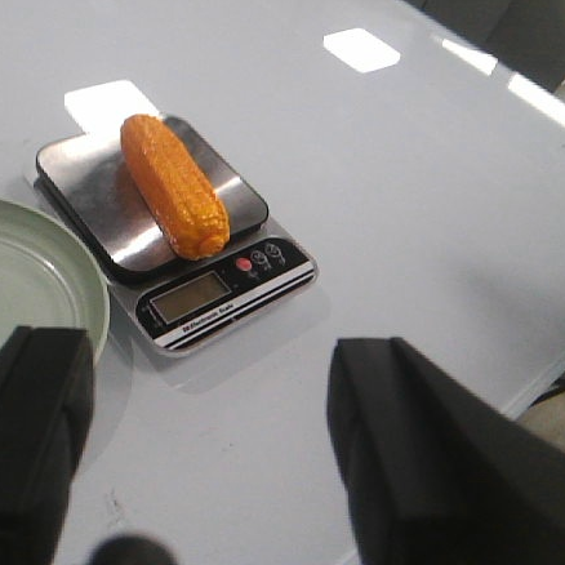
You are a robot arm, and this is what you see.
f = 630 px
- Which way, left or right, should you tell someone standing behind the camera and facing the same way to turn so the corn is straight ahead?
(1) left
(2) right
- (1) left
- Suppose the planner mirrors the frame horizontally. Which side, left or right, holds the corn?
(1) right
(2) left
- (1) right
